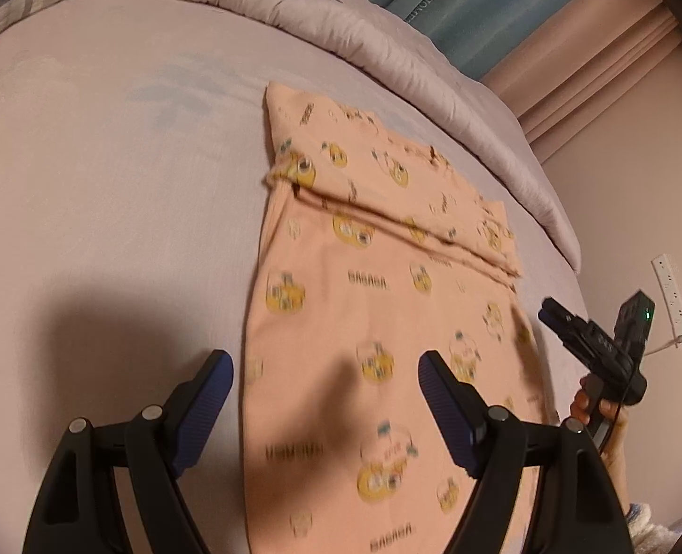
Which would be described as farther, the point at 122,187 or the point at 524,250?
the point at 524,250

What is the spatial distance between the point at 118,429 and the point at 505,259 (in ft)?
1.354

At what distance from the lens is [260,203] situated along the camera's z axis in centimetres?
18.6

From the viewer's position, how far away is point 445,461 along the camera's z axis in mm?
167

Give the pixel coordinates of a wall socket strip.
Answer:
[671,295]

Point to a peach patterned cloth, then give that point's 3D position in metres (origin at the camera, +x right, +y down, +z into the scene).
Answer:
[389, 183], at (0.047, -0.091, 0.268)

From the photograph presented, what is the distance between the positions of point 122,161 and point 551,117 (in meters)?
1.874

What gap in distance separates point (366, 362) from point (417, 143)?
0.343m

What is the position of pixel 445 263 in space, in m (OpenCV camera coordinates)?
(0.106, -0.014, 0.280)

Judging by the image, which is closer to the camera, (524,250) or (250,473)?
(250,473)

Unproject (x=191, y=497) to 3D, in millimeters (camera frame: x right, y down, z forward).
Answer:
(-65, 98, 87)

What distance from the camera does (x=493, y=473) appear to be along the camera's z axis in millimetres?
50

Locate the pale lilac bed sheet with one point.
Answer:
[107,197]

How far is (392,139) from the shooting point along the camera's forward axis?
34.4 centimetres

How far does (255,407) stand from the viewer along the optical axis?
0.397ft

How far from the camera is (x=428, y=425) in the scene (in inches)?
6.83

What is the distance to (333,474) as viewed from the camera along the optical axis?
12.5 cm

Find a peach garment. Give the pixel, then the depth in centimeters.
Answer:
[375,310], 19.4 centimeters

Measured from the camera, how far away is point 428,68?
459mm

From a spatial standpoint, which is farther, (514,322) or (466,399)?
(514,322)

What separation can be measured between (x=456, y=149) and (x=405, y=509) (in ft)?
1.890
